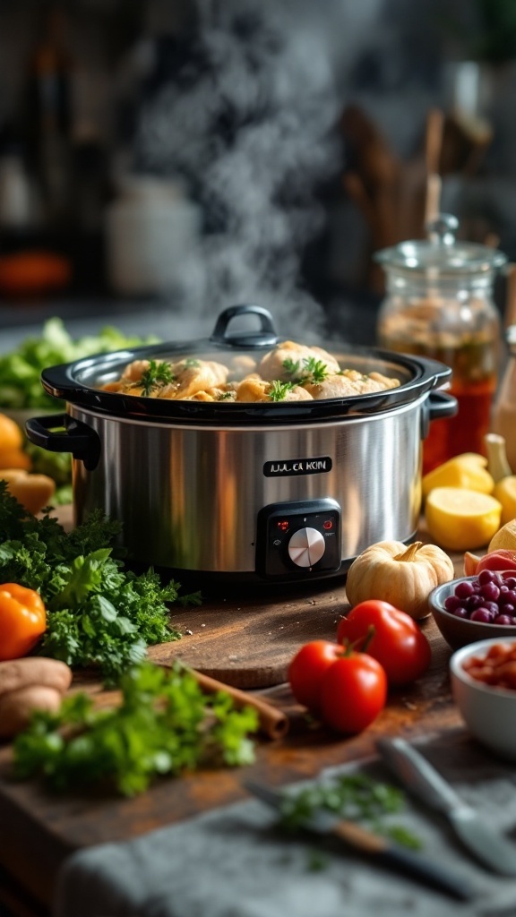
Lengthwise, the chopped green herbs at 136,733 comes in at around 0.18 meters.
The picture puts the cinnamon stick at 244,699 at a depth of 1.35 meters.
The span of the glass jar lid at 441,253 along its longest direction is 0.14 meters.
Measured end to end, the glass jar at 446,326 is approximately 0.25 meters.
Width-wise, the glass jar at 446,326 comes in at 0.14 meters.
